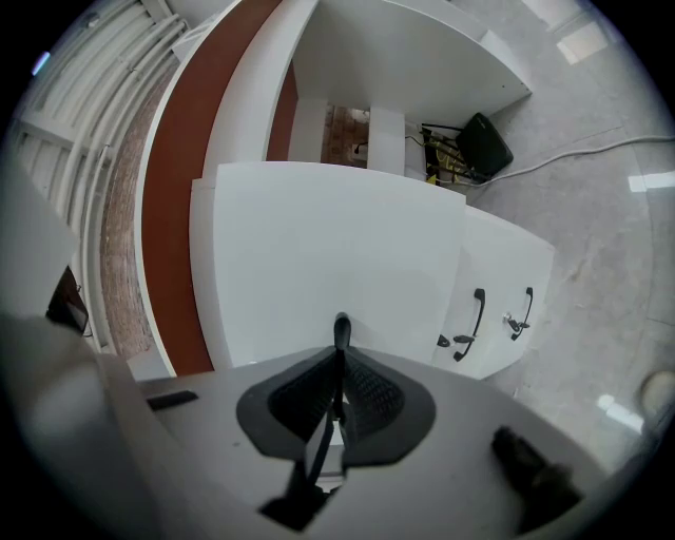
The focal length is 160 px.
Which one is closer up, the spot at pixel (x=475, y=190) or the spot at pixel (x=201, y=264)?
The spot at pixel (x=201, y=264)

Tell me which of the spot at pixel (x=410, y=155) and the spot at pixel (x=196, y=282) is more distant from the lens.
The spot at pixel (x=410, y=155)

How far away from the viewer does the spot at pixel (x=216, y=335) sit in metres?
0.162 m

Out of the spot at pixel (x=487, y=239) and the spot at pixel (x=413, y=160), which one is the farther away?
The spot at pixel (x=413, y=160)

